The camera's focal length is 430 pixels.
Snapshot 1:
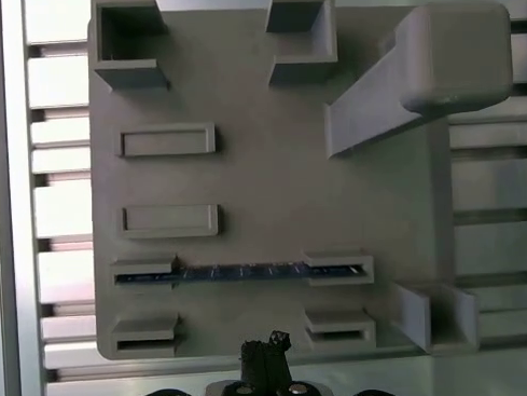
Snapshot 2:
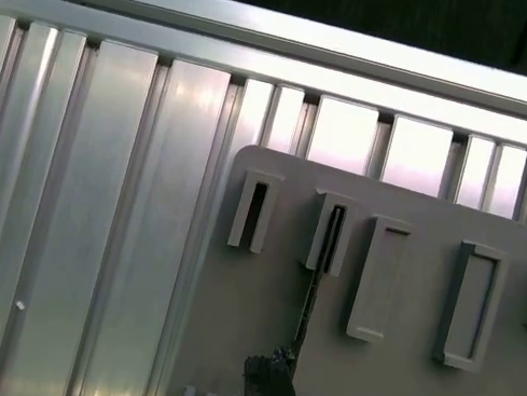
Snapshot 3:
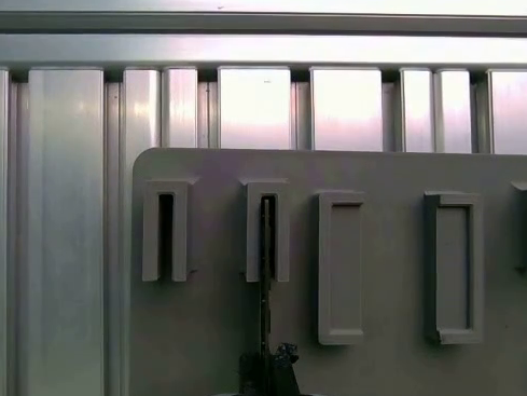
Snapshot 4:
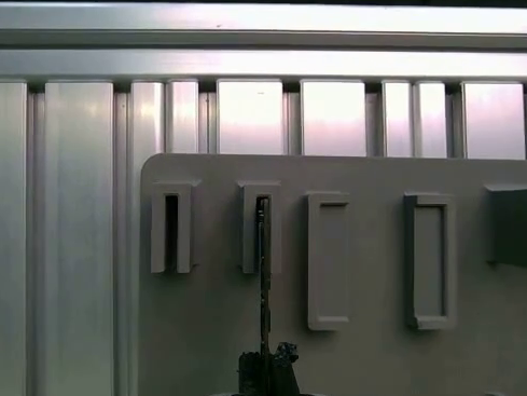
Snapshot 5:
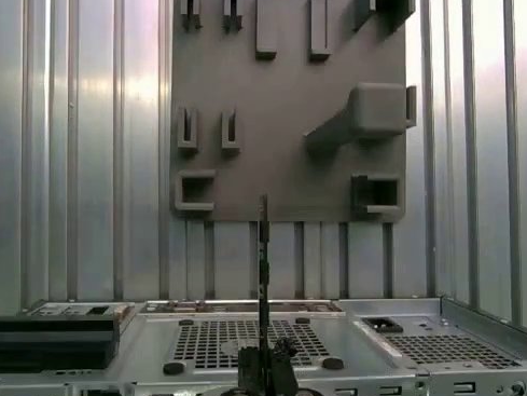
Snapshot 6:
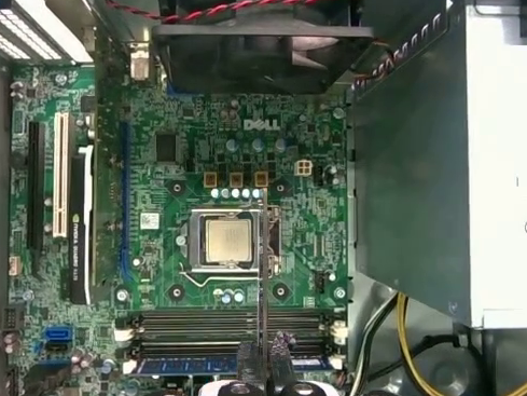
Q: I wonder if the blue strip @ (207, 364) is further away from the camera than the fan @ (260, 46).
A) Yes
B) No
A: A)
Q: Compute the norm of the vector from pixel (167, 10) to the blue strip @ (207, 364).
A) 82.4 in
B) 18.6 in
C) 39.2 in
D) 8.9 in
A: D)
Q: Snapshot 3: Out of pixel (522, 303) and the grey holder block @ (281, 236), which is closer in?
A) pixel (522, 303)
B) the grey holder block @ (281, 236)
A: B)
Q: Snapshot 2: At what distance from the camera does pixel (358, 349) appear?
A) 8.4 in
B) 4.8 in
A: A)
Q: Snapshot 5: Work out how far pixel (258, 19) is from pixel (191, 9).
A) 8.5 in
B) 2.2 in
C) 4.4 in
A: B)
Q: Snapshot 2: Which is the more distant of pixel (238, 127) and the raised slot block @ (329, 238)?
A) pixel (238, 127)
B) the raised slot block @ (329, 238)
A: A)
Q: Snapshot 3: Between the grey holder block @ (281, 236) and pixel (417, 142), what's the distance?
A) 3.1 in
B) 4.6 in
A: A)
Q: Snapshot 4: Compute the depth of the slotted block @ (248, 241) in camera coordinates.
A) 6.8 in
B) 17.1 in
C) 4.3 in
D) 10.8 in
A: A)
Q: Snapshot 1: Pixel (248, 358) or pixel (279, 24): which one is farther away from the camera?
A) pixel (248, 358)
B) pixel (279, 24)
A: B)
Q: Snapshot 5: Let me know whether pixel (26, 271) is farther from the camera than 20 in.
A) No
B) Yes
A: A)
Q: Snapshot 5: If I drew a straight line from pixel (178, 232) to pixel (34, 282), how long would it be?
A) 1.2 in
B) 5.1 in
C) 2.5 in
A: B)
